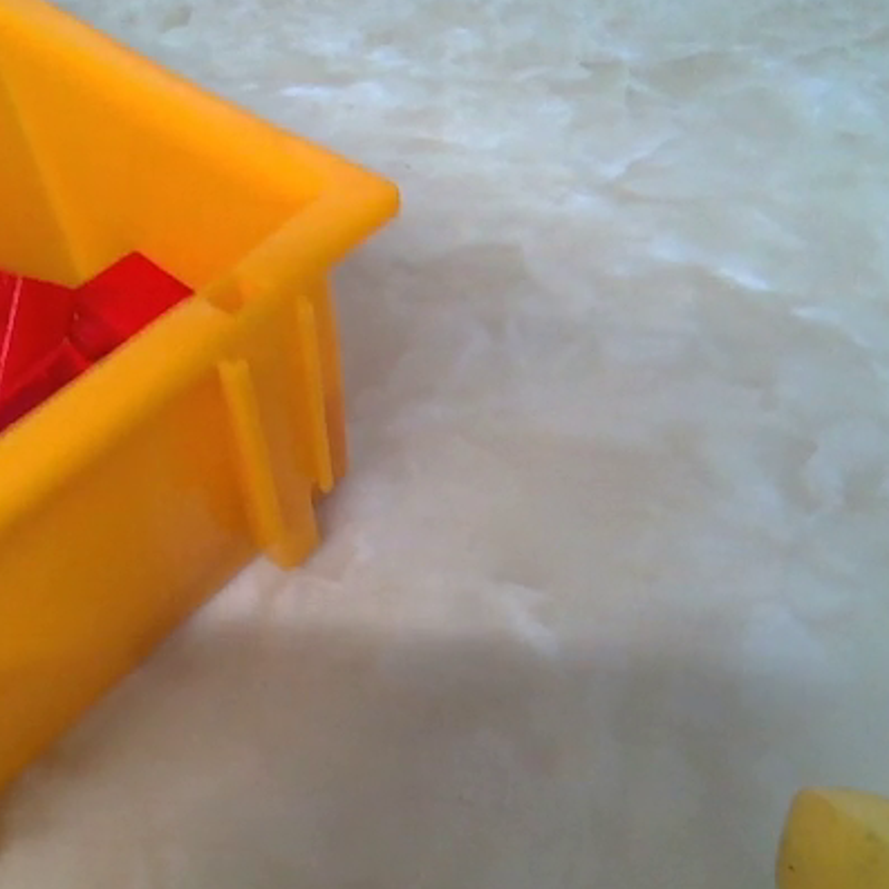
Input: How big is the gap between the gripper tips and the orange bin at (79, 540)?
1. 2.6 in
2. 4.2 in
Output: 1
